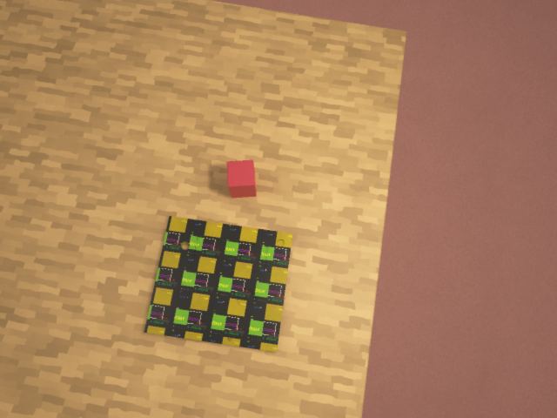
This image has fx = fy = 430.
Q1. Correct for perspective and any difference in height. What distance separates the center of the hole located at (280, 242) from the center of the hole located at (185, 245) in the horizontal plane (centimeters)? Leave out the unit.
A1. 14.8

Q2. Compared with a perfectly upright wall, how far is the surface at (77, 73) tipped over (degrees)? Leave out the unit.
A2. 90

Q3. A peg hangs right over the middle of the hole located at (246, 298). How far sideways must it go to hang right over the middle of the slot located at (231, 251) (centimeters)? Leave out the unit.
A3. 7.5

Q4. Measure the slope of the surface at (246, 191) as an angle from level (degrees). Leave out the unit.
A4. 90

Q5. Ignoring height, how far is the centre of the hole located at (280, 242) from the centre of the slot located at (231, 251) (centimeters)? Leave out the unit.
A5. 7.8

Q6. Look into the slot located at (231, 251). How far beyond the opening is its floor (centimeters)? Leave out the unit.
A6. 0.3

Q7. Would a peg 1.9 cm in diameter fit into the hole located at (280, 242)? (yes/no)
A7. No.

